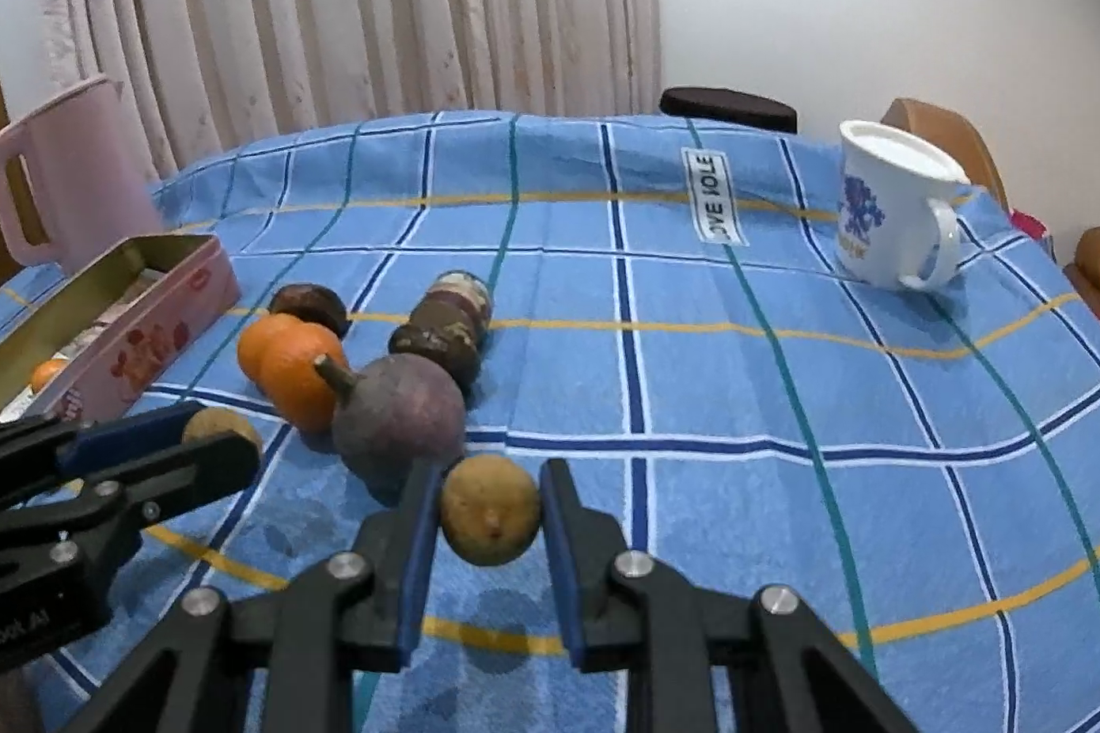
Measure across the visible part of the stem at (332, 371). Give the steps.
Physical span ~ 1.7 cm
Edges: (317, 356), (352, 392)
Span in pixels = sqrt((352 - 317)**2 + (392 - 356)**2) = 50 px
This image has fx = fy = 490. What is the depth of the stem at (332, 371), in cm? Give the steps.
Depth = focal length * physical span / span in pixels = 490 * 1.7 / 50 = 16.7 cm
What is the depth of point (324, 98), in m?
1.168
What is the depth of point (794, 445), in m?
0.166
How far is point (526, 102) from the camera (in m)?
1.635
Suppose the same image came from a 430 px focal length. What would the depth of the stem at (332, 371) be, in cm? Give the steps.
Depth = focal length * physical span / span in pixels = 430 * 1.7 / 50 = 14.6 cm
